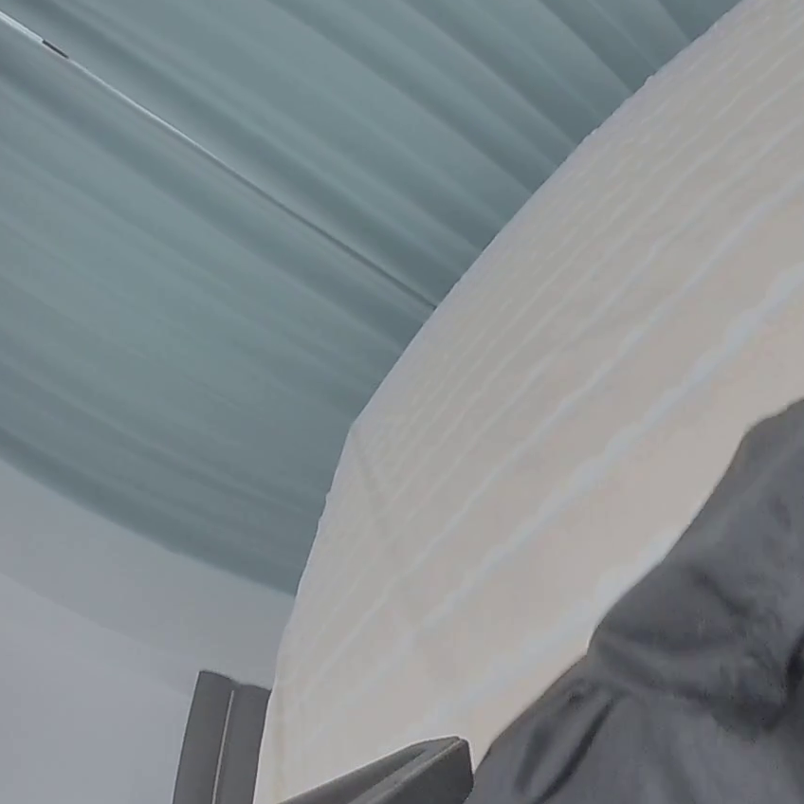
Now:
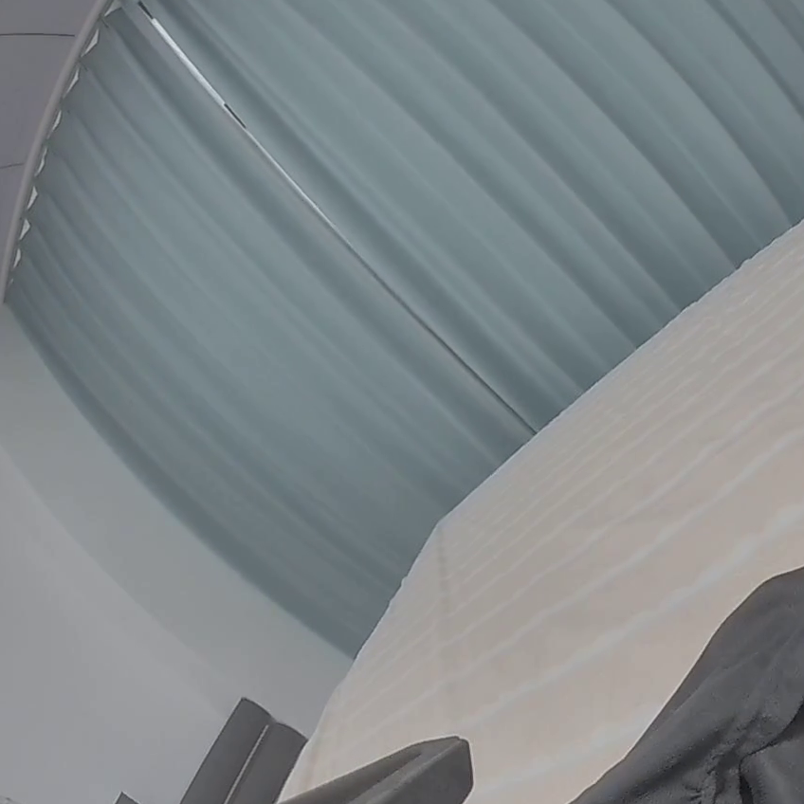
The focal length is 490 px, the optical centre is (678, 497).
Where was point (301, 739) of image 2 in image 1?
[265, 693]
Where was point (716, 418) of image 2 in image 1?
[659, 215]
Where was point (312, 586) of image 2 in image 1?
[240, 534]
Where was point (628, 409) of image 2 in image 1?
[543, 244]
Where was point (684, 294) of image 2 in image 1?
[583, 127]
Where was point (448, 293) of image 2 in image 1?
[316, 174]
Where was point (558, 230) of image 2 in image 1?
[430, 80]
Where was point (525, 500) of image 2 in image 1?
[443, 369]
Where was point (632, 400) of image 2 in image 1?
[546, 235]
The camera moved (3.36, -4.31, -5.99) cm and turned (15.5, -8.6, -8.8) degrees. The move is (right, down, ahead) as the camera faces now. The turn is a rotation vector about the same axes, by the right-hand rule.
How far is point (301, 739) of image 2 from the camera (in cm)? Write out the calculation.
Match in image 1: (265, 693)
Lens distortion: too large to triangulate
Estimated depth ~ 167.5 cm
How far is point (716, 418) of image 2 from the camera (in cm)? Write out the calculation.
Match in image 1: (659, 215)
Lens distortion: too large to triangulate
Estimated depth ~ 46.9 cm
